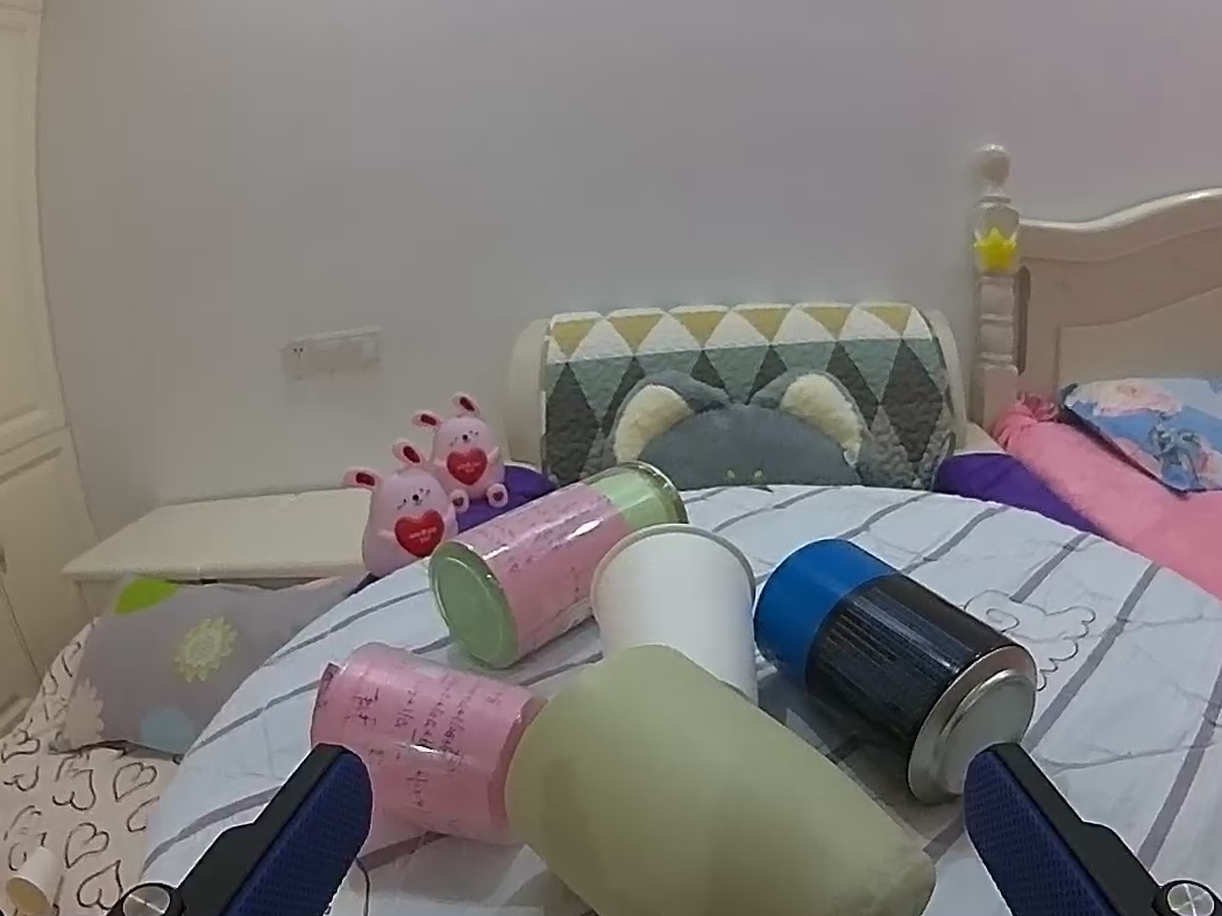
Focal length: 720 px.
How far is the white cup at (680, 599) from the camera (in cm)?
30.7
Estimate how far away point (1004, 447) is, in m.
1.139
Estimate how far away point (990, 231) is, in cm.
107.2
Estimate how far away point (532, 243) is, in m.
1.216
